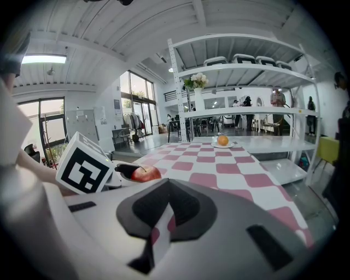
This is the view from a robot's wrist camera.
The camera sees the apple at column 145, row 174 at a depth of 0.18m.
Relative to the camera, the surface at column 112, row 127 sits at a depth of 2.91m.
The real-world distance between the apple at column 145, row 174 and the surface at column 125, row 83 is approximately 5.11m.
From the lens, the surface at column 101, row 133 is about 2.23m away.
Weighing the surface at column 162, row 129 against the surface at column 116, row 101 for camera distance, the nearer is the surface at column 116, row 101.
